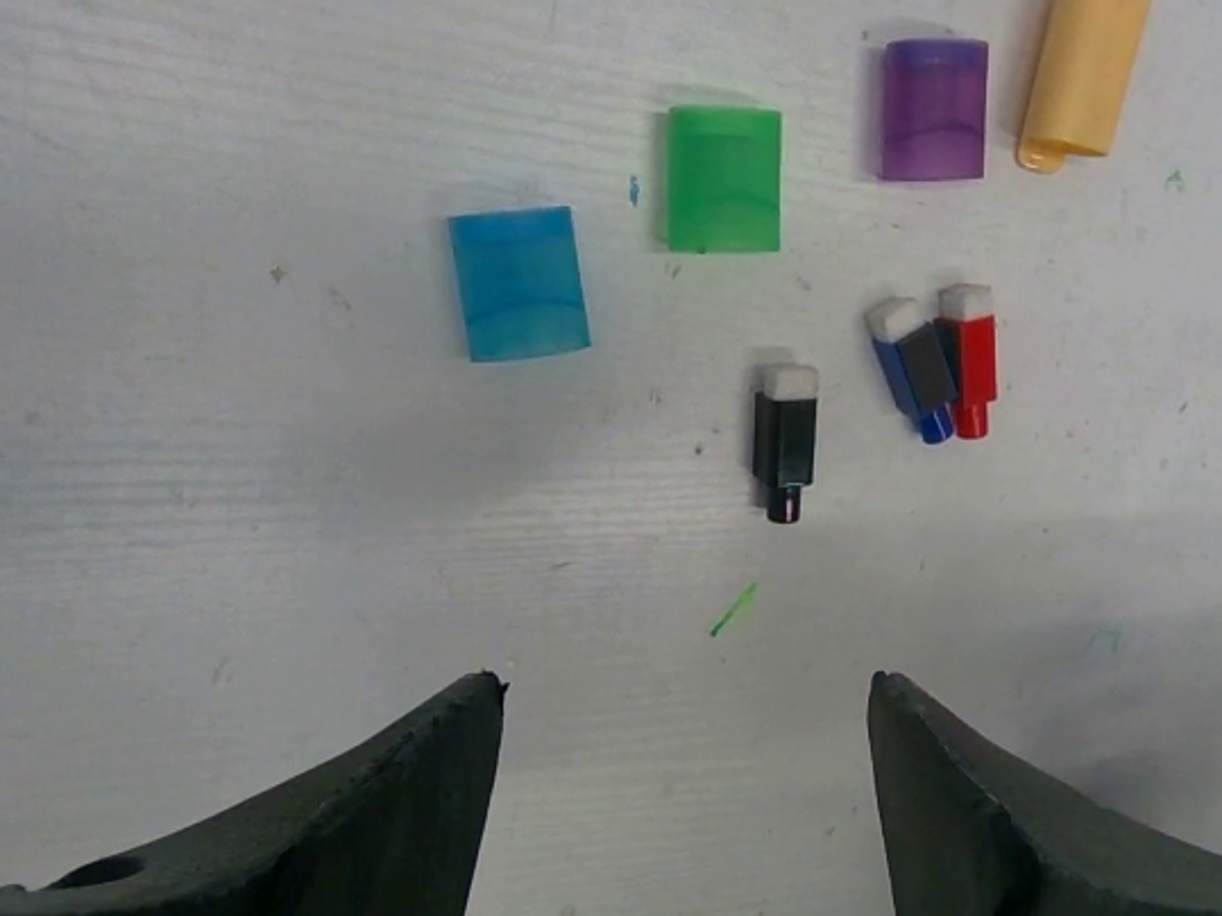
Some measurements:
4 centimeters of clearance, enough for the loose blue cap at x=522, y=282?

Yes

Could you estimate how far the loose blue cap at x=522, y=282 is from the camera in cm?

18.6

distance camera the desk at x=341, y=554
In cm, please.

20.5

